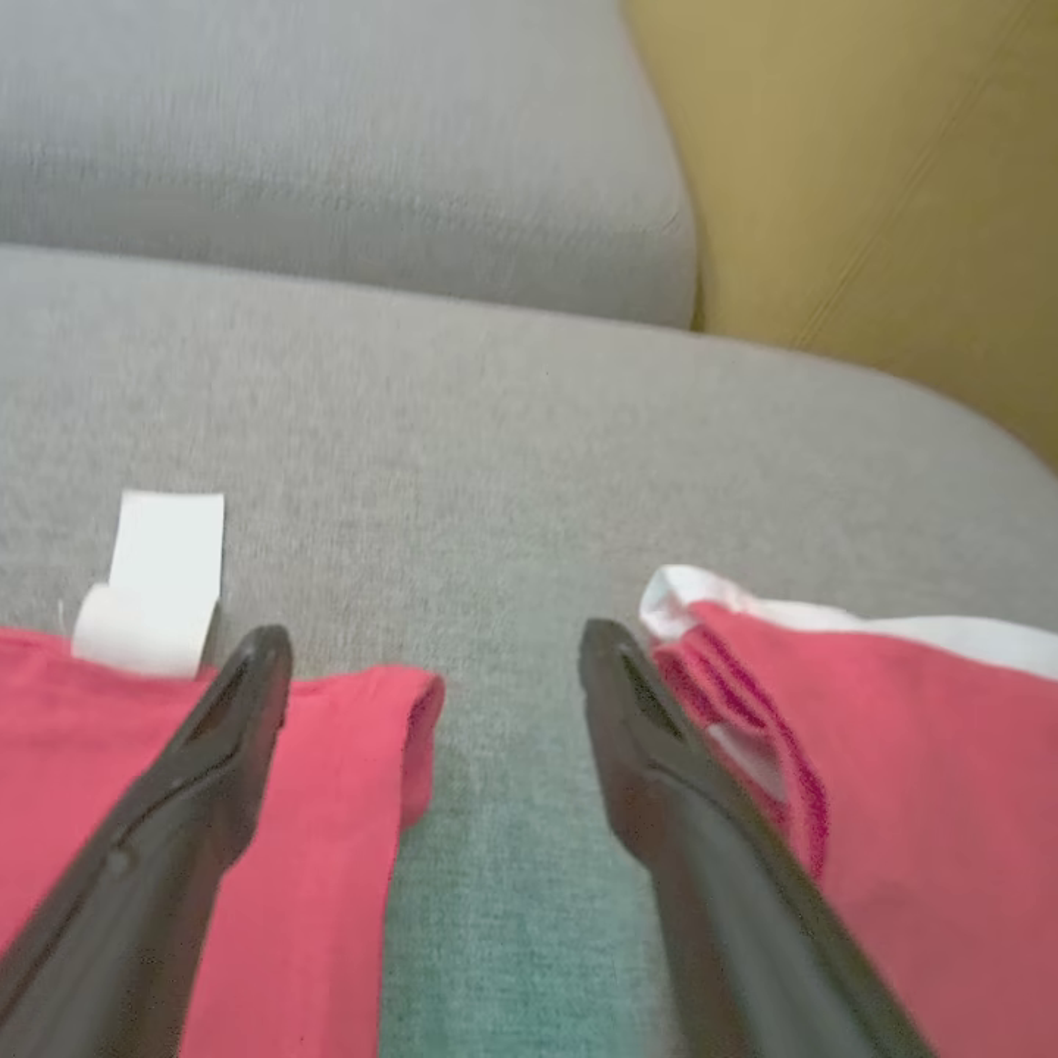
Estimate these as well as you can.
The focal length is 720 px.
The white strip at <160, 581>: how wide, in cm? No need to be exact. around 3 centimeters
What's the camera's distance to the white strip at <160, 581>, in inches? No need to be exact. around 7 inches
